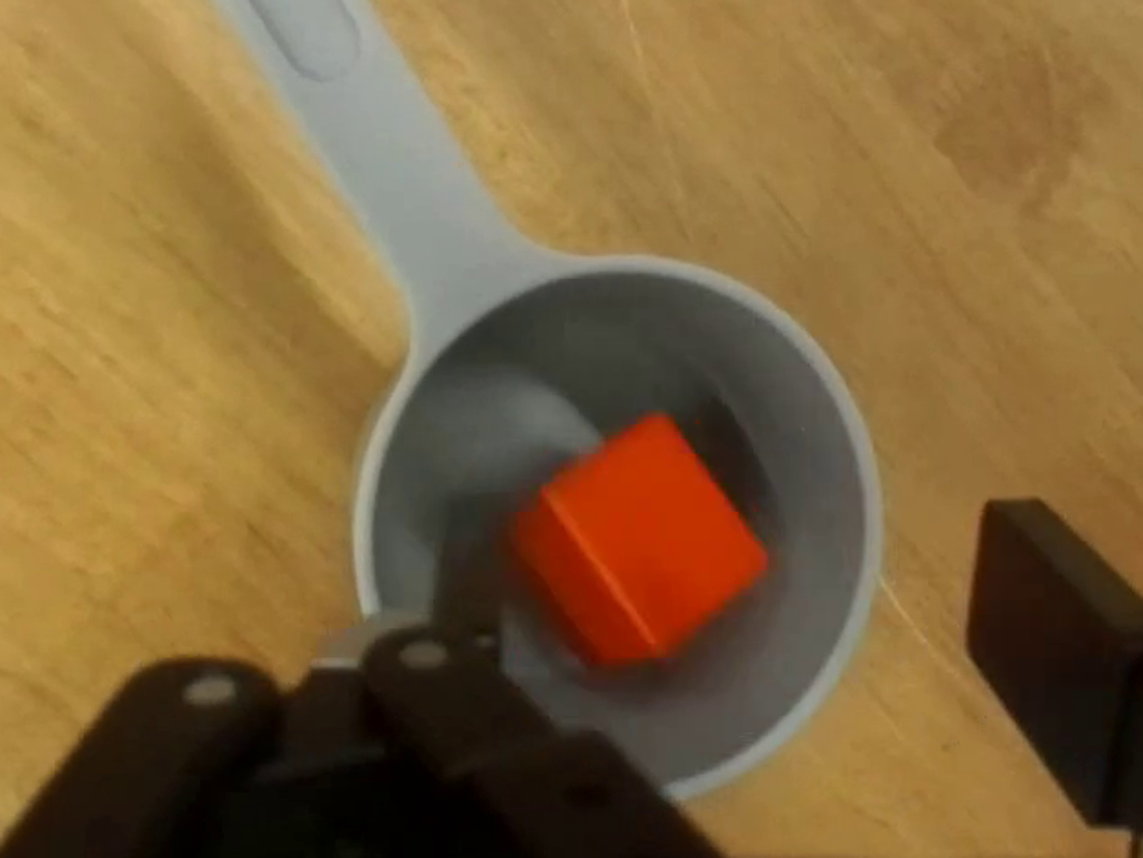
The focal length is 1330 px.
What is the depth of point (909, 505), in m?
0.28
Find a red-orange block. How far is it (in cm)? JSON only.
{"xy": [641, 552], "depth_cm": 23.0}
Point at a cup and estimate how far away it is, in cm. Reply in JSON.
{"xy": [568, 343], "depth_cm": 24.7}
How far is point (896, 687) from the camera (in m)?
0.28
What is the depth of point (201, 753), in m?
0.11
